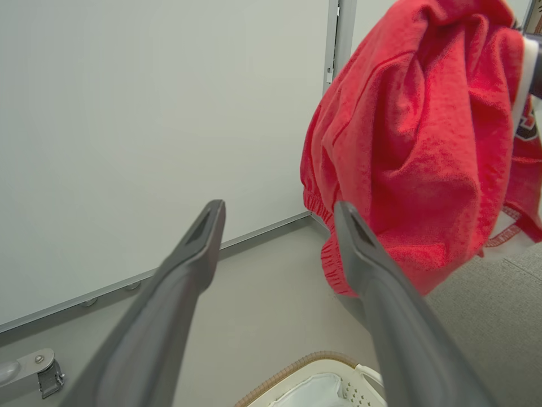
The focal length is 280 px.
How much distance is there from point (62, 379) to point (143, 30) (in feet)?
2.324

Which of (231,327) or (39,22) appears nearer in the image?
(39,22)

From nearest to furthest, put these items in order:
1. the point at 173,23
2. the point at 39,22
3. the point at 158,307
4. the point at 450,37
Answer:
the point at 158,307 → the point at 450,37 → the point at 39,22 → the point at 173,23

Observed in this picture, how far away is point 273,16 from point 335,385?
739 millimetres

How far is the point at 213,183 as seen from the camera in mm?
707

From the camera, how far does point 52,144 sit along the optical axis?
497mm

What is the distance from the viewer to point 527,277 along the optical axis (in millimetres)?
346

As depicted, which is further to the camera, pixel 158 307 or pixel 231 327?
pixel 231 327

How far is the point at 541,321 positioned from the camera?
1.065 feet

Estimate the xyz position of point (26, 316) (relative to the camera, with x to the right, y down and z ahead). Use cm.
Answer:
(-59.4, 27.3, 62.8)

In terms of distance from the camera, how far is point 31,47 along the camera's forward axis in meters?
0.422

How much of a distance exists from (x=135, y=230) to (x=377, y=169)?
0.640m

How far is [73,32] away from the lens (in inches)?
17.34

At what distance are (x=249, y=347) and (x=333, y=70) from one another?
0.727 metres

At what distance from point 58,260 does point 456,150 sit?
74.4cm

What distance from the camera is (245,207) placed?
2.609 ft

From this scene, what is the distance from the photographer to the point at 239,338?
0.630 meters

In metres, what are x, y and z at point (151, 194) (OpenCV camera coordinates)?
(-0.276, -0.021, 0.635)

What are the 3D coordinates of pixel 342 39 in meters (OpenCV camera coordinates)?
(0.182, -0.418, 0.704)

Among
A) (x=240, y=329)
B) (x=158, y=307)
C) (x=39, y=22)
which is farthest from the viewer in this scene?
(x=240, y=329)

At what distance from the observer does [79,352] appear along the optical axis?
0.593m

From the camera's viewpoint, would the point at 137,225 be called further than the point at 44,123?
Yes

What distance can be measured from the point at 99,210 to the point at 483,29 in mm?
671
